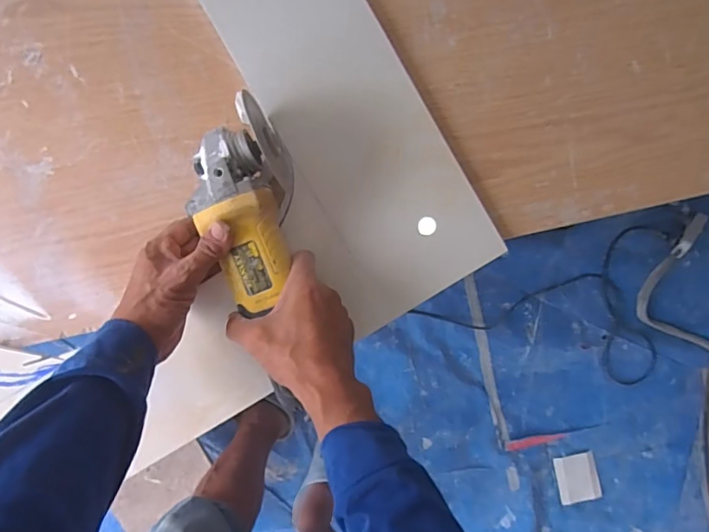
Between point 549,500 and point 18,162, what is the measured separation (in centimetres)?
128.0

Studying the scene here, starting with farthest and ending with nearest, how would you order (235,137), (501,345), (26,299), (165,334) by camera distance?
1. (501,345)
2. (26,299)
3. (235,137)
4. (165,334)

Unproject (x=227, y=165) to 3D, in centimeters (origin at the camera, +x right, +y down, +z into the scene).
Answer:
(-11.5, -9.2, 45.7)

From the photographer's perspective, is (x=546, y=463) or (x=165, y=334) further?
(x=546, y=463)

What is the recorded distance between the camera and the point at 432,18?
1.795ft

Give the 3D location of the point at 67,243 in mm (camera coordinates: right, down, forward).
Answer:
(-303, -23, 532)

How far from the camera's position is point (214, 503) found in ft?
2.463

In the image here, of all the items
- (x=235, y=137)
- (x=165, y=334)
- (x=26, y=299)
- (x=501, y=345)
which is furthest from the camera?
(x=501, y=345)

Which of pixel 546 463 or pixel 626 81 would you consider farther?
pixel 546 463

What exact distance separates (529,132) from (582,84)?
8.3 cm

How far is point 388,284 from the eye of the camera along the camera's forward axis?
21.29 inches

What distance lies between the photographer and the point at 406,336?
3.844ft

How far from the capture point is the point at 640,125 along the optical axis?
1.862 feet

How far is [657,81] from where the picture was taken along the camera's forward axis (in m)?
0.566

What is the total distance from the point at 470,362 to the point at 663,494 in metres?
0.605

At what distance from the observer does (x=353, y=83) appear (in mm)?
536

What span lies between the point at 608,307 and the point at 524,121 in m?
0.828

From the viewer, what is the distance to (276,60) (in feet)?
1.735

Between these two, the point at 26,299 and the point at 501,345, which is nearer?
the point at 26,299

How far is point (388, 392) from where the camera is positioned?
117.2cm

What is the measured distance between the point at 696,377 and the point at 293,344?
4.020 feet

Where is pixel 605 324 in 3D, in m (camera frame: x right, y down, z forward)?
(0.602, 0.140, 1.211)

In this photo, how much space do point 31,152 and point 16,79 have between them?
78 millimetres
